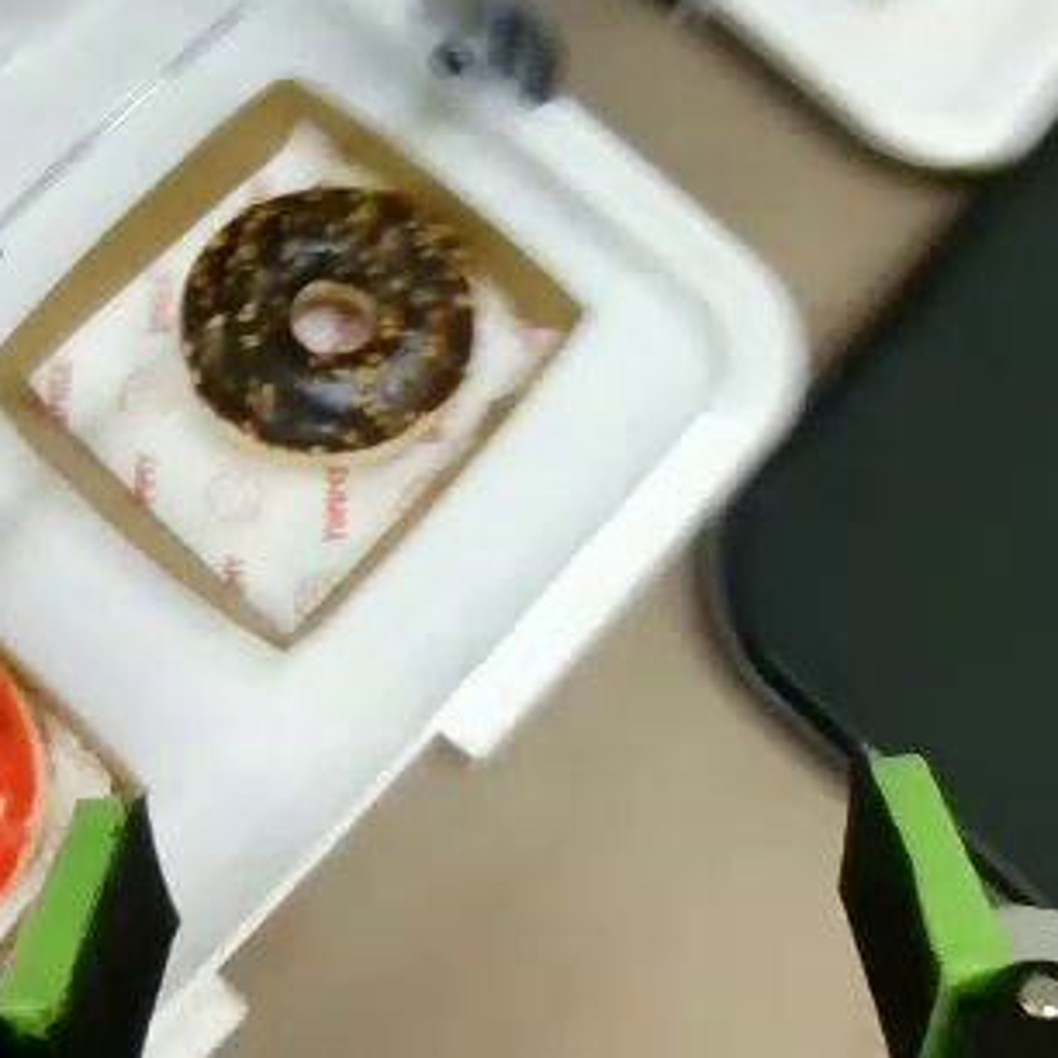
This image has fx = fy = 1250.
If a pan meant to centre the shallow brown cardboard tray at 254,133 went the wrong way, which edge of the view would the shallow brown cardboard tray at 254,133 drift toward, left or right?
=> Left.
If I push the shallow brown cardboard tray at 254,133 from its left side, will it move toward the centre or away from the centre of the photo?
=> Toward the centre.
